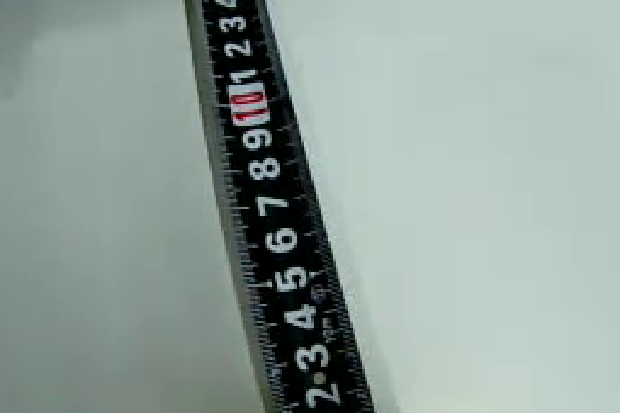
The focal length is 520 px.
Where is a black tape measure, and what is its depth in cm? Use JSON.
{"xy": [292, 297], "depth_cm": 11.7}
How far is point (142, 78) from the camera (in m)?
0.16
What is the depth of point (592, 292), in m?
0.14
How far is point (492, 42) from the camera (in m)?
0.17
